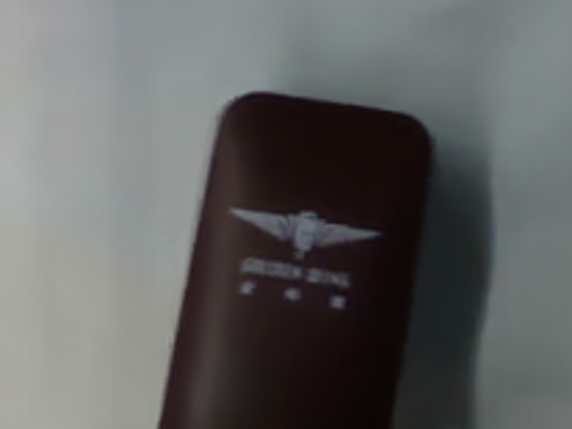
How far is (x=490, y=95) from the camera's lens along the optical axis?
0.286 meters

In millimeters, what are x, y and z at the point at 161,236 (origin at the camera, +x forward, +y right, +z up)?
(288, -29, -5)

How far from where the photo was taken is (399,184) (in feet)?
0.715

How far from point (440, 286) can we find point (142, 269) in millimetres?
69

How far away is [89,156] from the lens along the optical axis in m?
0.289

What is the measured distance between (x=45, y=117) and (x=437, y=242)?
0.313ft

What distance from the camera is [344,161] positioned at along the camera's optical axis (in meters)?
0.218

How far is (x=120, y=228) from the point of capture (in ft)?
0.946

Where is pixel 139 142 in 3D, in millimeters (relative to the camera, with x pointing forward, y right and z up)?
(289, -34, 17)

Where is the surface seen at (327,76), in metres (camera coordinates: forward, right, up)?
(0.287, 0.010, 0.032)

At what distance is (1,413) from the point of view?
0.288 metres

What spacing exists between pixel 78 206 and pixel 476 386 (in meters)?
0.100

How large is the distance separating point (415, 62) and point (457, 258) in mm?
46

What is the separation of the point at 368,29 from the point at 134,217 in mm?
70

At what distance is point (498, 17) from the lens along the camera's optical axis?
0.286m

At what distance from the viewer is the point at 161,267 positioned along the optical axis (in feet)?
0.944

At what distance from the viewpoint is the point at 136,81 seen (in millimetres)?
289

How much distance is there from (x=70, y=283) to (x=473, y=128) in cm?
10.0
